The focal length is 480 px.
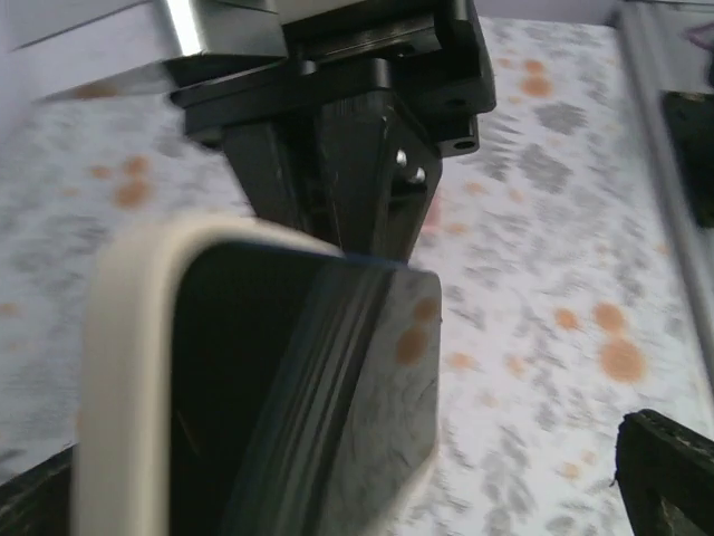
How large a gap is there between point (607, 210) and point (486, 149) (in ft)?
0.47

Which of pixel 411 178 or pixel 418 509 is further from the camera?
pixel 418 509

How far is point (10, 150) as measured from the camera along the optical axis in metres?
0.56

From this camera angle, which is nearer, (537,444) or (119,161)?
(537,444)

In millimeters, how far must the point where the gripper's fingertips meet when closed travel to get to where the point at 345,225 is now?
68

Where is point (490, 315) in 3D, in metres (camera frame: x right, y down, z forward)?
(0.119, 0.042, 0.425)

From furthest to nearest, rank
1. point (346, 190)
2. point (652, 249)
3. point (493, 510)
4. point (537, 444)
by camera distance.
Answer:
point (652, 249)
point (537, 444)
point (493, 510)
point (346, 190)

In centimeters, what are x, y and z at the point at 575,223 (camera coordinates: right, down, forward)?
(22.0, -4.4, 47.6)

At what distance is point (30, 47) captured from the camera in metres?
0.10

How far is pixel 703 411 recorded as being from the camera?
1.221 ft

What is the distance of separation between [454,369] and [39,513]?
0.36m

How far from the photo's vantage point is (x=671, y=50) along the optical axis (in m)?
0.62

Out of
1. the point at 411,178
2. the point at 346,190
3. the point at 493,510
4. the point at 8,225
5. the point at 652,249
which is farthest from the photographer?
the point at 8,225

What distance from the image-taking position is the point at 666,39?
630mm

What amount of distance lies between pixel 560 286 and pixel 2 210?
562 millimetres

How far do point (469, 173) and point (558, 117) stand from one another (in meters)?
0.15

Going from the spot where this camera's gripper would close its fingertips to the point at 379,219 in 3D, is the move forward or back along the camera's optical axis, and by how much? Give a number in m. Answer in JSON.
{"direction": "forward", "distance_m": 0.050}

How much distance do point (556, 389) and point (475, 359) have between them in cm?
6.8

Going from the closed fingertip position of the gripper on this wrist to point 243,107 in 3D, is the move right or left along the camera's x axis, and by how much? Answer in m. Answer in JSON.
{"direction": "left", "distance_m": 0.040}

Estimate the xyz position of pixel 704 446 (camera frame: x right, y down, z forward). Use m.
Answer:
(0.052, 0.027, 0.070)

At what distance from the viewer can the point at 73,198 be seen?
0.51m

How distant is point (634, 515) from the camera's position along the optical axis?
8.5 centimetres

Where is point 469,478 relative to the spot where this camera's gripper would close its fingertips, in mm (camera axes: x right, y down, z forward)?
(77, 122, 259)

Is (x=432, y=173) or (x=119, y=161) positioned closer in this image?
(x=432, y=173)

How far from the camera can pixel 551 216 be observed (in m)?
0.48

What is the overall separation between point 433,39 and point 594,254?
0.39 meters

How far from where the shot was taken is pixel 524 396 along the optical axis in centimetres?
38.5
